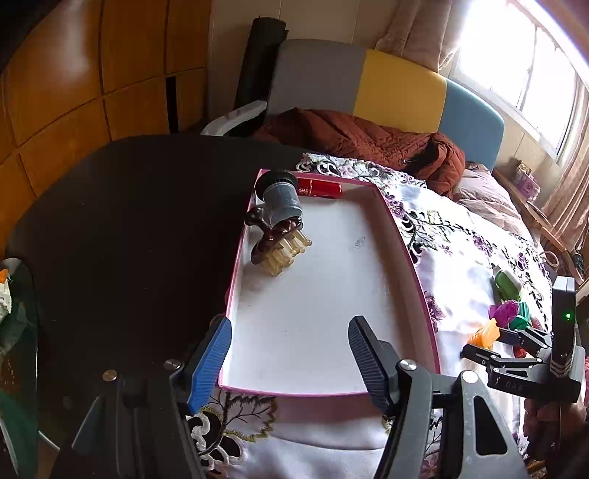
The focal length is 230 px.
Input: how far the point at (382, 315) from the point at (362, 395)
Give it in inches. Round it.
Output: Approximately 3 inches
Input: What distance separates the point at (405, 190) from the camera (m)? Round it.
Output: Approximately 0.42 metres
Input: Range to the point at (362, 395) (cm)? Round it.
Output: Approximately 15 centimetres
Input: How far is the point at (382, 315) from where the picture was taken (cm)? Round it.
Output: Approximately 21 centimetres
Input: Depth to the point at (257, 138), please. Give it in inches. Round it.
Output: Approximately 29 inches
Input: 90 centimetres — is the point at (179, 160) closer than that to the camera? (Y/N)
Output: Y
